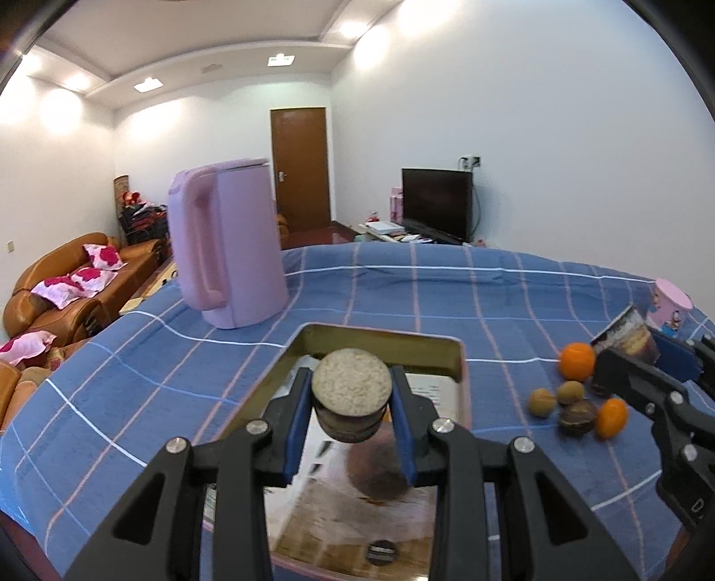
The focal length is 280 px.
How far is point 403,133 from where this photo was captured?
2075mm

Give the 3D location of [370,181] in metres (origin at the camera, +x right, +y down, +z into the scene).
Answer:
(0.242, -1.432, 2.914)

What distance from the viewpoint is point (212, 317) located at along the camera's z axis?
0.338 metres

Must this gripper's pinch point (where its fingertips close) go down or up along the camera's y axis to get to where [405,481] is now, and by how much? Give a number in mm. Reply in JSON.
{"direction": "down", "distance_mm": 62}

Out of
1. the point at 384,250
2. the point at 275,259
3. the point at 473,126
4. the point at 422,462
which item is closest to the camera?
the point at 422,462

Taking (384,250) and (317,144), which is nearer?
(384,250)

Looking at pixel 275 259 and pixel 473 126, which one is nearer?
pixel 275 259

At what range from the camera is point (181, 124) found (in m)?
2.818

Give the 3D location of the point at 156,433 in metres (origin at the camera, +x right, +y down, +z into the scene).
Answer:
(-0.175, 0.115, 0.181)

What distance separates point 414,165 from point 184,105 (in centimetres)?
359.3

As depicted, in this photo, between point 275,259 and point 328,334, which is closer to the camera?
point 328,334

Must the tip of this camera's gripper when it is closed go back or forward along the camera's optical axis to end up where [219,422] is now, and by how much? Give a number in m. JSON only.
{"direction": "forward", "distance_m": 0.070}

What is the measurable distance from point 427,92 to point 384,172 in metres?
1.061

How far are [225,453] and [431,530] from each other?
0.460 ft

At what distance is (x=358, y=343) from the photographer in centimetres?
25.7

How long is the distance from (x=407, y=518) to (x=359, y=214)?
3522mm

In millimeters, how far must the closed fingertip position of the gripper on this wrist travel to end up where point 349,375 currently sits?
24

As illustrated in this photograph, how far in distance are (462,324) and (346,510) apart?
261 millimetres

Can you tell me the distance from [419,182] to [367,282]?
5.626ft

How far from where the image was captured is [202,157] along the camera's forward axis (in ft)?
10.448

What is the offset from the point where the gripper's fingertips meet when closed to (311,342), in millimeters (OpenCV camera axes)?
(-38, 2, 139)

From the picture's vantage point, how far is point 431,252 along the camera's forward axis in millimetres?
410

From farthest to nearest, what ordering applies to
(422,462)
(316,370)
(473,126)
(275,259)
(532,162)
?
(473,126)
(532,162)
(275,259)
(316,370)
(422,462)

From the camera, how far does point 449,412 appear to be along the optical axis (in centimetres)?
20.6

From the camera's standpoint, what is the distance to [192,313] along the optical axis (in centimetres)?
36.2

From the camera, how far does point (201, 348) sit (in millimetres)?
300

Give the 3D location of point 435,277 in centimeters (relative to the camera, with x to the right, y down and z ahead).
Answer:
(12.6, -4.2, 39.0)
